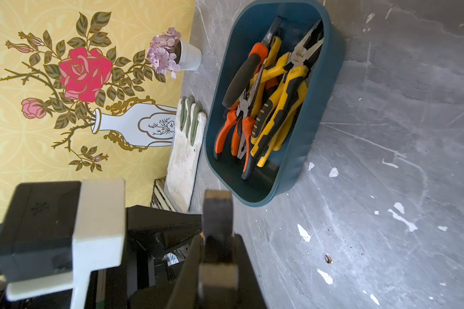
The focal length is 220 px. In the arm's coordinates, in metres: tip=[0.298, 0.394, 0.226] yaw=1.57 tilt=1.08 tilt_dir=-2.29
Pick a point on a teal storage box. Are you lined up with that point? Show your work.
Teal storage box: pixel (321, 90)
Where the gripper would land if lowered vertically: (389, 199)
Gap right in the picture ≈ -0.039 m
Gap up in the picture ≈ 0.109 m
Picture right, in the arm's axes = (cos(yaw), sin(yaw)) = (cos(1.57), sin(1.57)) = (0.001, 1.000)
Picture up, in the arm's axes = (-sin(yaw), cos(yaw)) = (-1.000, 0.001)
Move = gap right * picture right + gap up * picture up = -0.039 * (0.001, 1.000) + 0.109 * (-1.000, 0.001) = (-0.109, -0.039) m
Target = tip + move = (0.298, 0.394) + (-0.109, -0.039) = (0.189, 0.355) m
Length of the move = sqrt((-0.109)^2 + (-0.039)^2) = 0.116 m
Lined up (within 0.02 m)? 0.116 >= 0.02, so no
